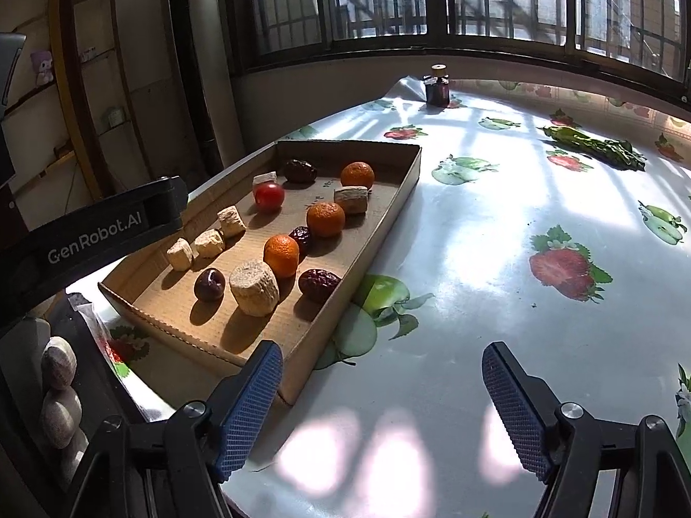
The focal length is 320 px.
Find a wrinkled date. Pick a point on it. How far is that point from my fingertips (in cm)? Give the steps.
Where the fingertips would meet: at (383, 346), depth ≈ 12.9 cm
Wrinkled date: at (318, 283), depth ≈ 21.0 cm
Forward = object depth − fingertip depth = 21.0 − 12.9 = 8.1 cm
Right of the fingertips ≈ -4.3 cm
Down from the fingertips ≈ -2.0 cm
Straight-line distance = √(forward² + right² + down²) = √(8.1² + (-4.3)² + (-2.0)²) = 9.4 cm
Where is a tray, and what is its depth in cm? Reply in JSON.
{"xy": [142, 288], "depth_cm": 23.4}
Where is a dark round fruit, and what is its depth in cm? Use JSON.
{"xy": [208, 288], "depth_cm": 21.0}
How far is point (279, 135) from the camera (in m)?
1.833
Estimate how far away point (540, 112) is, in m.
0.604
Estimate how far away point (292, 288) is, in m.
0.226
